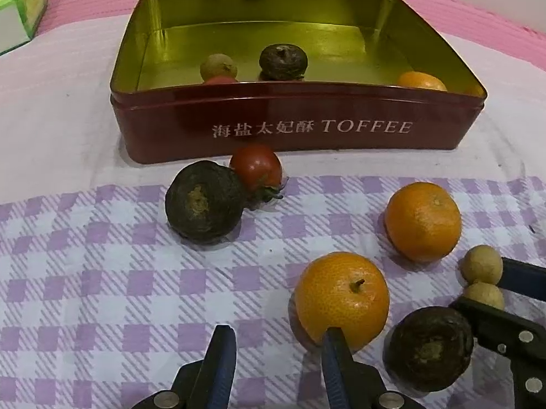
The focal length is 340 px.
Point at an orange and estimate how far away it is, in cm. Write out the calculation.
Location: (340, 291)
Edges: (295, 290), (388, 309)
Span in pixels = √((388 - 295)² + (309 - 290)²) = 95 px
Physical span ≈ 3.9 cm
Distance = focal length × physical span / span in pixels = 340 × 3.9 / 95 = 14.0 cm
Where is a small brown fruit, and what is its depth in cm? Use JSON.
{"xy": [481, 263], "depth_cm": 15.6}
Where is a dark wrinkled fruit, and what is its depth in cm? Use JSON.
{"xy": [429, 350], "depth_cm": 13.1}
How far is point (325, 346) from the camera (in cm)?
11.4
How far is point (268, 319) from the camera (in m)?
0.152
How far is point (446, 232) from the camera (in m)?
0.151
